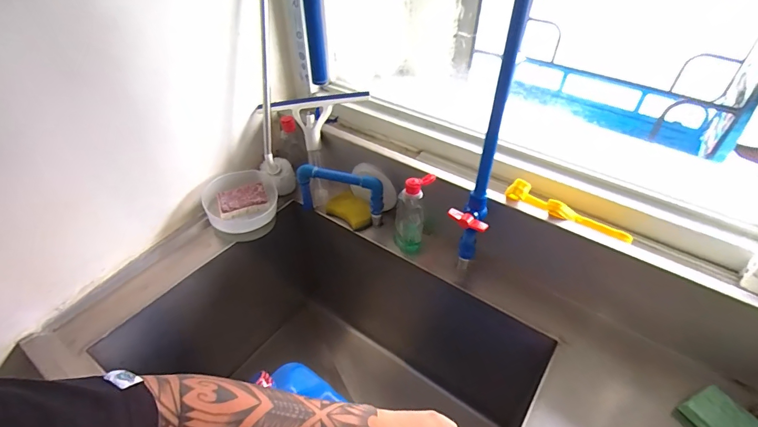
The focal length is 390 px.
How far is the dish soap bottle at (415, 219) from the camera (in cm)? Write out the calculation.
Edges: (428, 174), (409, 255)
True size: about 15.8 cm
Size in pixels = sqrt((428 - 409)^2 + (255 - 174)^2) = 83 px
Depth = focal length * true size / size in pixels = 390 * 15.8 / 83 = 74.2 cm
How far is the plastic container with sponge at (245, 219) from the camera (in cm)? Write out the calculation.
Edges: (201, 201), (277, 201)
True size: about 15.9 cm
Size in pixels = 277 - 201 = 76 px
Depth = focal length * true size / size in pixels = 390 * 15.9 / 76 = 81.6 cm
